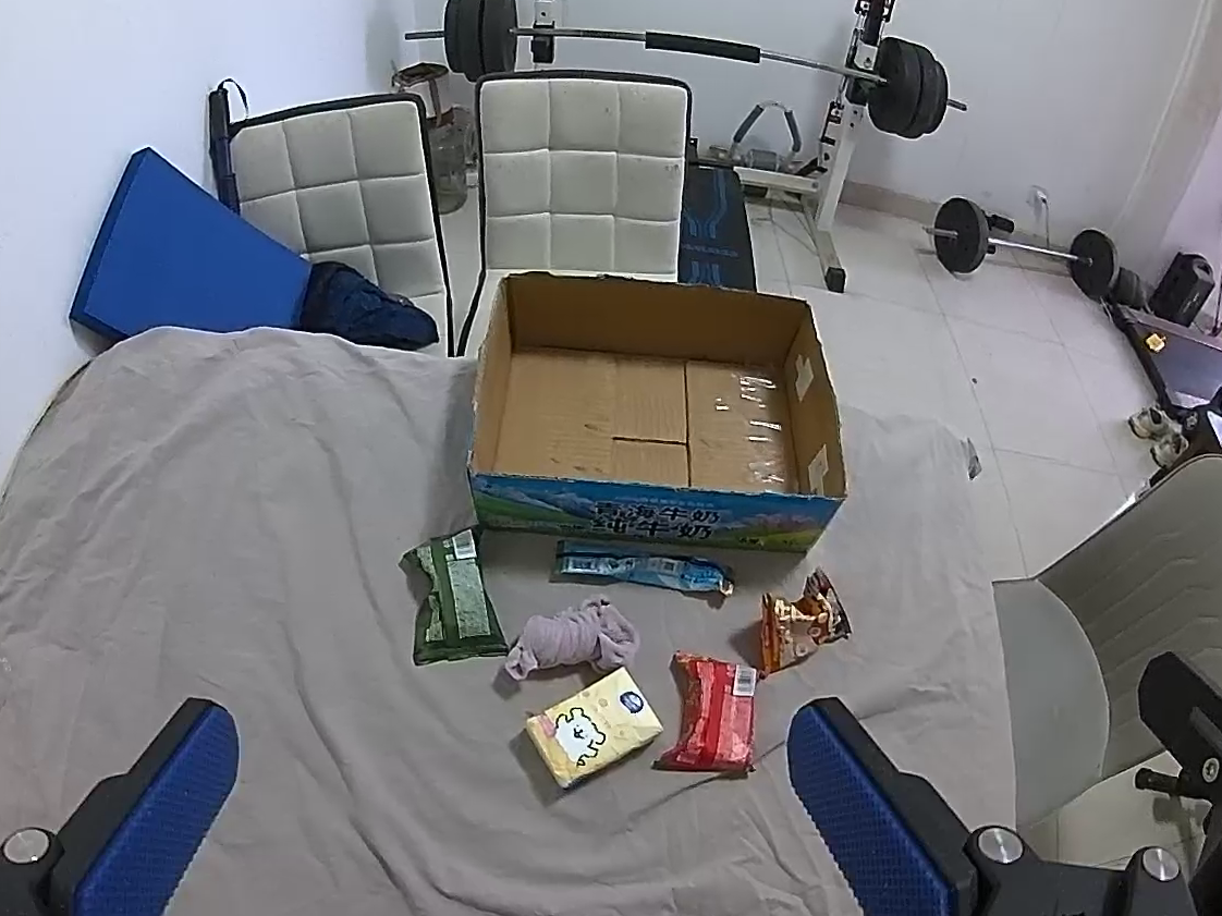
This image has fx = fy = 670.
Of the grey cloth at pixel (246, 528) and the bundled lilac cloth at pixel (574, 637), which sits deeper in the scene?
the grey cloth
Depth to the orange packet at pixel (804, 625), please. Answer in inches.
21.0 in
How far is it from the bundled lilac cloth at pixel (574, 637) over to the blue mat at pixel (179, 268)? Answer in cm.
80.7 cm
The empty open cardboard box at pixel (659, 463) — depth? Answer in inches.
26.3 in
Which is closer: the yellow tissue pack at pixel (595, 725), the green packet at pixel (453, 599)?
the yellow tissue pack
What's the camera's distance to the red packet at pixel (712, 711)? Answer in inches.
20.1 in
